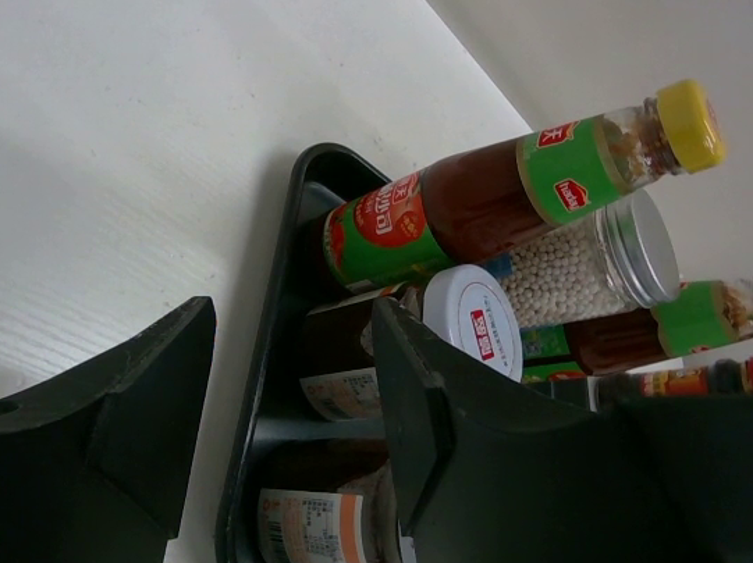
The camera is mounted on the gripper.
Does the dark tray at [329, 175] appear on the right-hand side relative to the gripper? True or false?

true

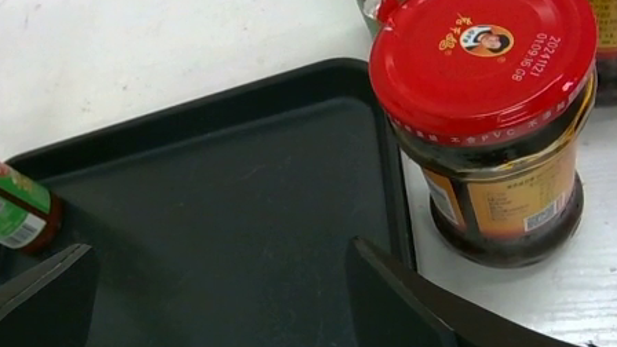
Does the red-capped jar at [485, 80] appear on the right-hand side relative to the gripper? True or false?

true

